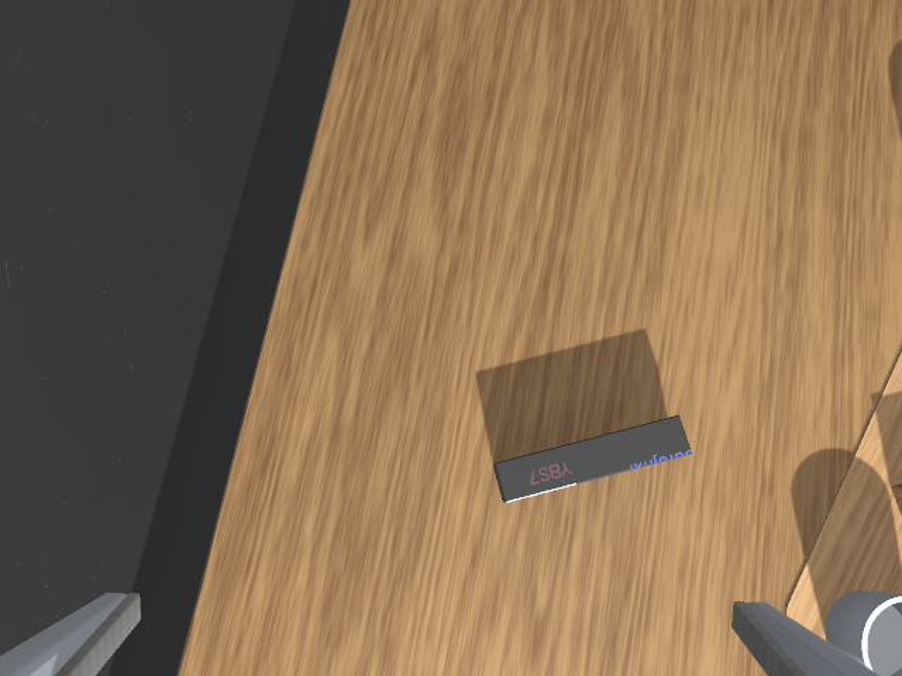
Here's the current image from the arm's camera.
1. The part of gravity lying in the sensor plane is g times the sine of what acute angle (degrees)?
13
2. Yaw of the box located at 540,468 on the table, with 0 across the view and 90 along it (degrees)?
14
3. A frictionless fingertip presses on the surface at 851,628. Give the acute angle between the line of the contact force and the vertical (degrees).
86
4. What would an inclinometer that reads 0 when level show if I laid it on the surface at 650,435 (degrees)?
0
